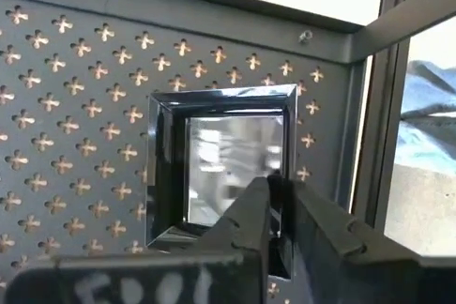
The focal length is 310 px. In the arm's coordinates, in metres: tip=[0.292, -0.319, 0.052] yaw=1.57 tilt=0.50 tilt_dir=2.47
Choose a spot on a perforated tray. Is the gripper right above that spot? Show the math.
Perforated tray: at (38, 91)
Going straight down, the gripper lands at: (255, 183)
Offset right in the picture ≈ -0.089 m
Offset up in the picture ≈ 0.039 m
Picture right, in the arm's axes = (cos(yaw), sin(yaw)) = (cos(1.57), sin(1.57)) = (0.001, 1.000)
Picture up, in the arm's axes = (-sin(yaw), cos(yaw)) = (-1.000, 0.001)
Move = offset right × picture right + offset up × picture up = -0.089 × (0.001, 1.000) + 0.039 × (-1.000, 0.001) = (-0.039, -0.089) m
New position = tip + move = (0.292, -0.319) + (-0.039, -0.089) = (0.253, -0.408) m
Distance to move = √((-0.039)² + (-0.089)²) = 0.097 m
Lined up (within 0.02 m)? 0.097 ≥ 0.02, so no
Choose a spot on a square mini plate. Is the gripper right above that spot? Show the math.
Square mini plate: at (222, 166)
Going straight down, the gripper lands at: (255, 183)
Offset right in the picture ≈ -0.019 m
Offset up in the picture ≈ 0.009 m
Picture right, in the arm's axes = (cos(yaw), sin(yaw)) = (cos(1.57), sin(1.57)) = (0.001, 1.000)
Picture up, in the arm's axes = (-sin(yaw), cos(yaw)) = (-1.000, 0.001)
Move = offset right × picture right + offset up × picture up = -0.019 × (0.001, 1.000) + 0.009 × (-1.000, 0.001) = (-0.009, -0.019) m
New position = tip + move = (0.292, -0.319) + (-0.009, -0.019) = (0.283, -0.338) m
Distance to move = √((-0.009)² + (-0.019)²) = 0.021 m
Lined up (within 0.02 m)? 0.021 ≥ 0.02, so no
